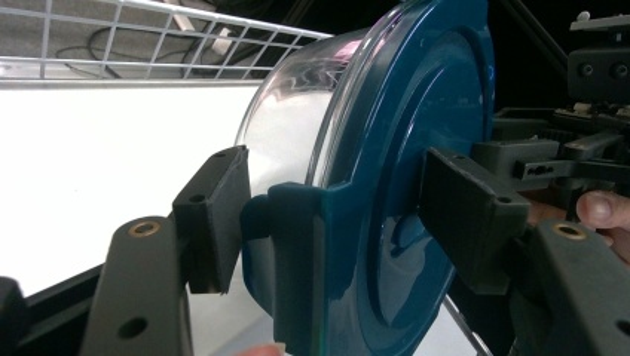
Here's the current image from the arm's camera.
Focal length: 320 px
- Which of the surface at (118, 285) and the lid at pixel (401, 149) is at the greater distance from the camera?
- The lid at pixel (401, 149).
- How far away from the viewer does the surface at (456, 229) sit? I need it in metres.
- Looks like 0.087 m.
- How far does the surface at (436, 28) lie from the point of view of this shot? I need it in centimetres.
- 9.8 cm.
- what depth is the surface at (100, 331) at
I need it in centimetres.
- That's 4.7 cm.
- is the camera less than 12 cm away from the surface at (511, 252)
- Yes.
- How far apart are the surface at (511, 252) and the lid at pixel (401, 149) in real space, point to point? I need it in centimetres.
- Roughly 3.9 cm.
